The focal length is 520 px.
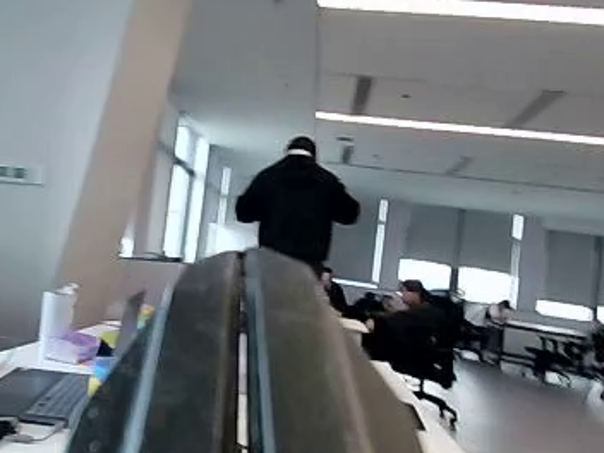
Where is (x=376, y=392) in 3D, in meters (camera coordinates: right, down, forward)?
(0.010, 0.022, 0.071)

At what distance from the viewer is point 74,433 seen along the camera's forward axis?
60 mm

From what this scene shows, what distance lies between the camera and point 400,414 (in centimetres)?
7.0

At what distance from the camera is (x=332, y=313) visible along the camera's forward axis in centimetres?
7.9

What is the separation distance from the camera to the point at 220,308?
7.4 cm

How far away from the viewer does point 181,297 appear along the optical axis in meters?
0.075

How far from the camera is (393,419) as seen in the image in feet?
0.224

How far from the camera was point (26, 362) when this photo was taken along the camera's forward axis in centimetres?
122.6

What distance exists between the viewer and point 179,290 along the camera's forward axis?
0.251ft

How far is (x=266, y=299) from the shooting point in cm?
7.7
